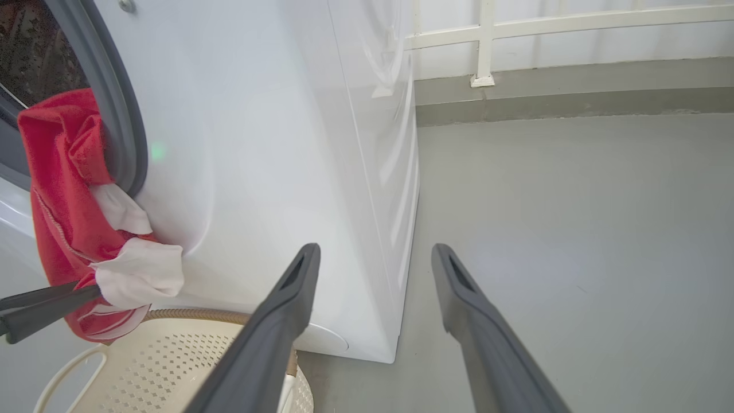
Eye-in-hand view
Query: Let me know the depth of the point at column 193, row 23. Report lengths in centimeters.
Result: 12.9
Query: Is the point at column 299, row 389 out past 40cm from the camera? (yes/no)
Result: No.
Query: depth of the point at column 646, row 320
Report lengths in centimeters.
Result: 38.5
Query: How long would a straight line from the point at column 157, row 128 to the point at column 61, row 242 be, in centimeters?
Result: 14.5
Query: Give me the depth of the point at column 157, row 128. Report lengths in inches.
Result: 7.9
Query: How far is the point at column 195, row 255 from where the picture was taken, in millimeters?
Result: 281
